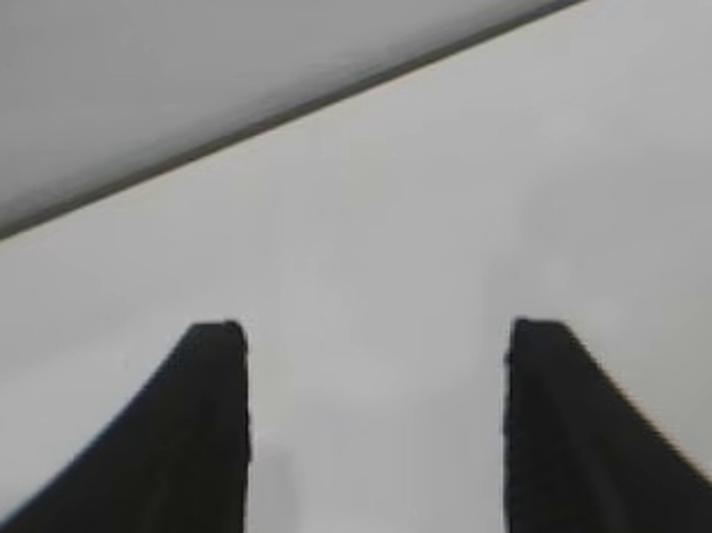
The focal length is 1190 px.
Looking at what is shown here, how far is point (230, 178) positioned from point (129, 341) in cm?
5.3

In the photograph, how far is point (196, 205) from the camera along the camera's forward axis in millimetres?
321

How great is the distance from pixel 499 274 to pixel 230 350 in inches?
8.15

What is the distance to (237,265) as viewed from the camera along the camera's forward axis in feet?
1.028

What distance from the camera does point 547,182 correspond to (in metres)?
0.325

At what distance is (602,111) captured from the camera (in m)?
0.336

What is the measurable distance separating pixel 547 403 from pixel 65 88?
0.216 m

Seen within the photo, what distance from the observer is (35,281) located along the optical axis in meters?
0.309

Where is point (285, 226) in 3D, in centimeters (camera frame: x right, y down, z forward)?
(-1.9, -1.1, 31.9)

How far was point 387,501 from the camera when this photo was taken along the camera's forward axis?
11.52 inches

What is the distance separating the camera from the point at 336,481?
0.293 meters

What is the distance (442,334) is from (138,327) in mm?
77

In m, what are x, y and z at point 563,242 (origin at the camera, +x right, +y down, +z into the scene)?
(0.056, -0.007, 0.318)

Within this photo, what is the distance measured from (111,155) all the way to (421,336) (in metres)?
0.098

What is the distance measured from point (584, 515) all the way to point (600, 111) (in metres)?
0.257

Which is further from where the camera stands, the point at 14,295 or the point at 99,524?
the point at 14,295

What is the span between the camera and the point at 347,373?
0.302 m

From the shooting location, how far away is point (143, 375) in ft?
0.986

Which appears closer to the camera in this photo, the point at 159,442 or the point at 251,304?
the point at 159,442

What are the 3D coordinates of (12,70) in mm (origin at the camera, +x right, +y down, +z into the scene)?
(-81, -46, 278)

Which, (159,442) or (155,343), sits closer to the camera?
(159,442)
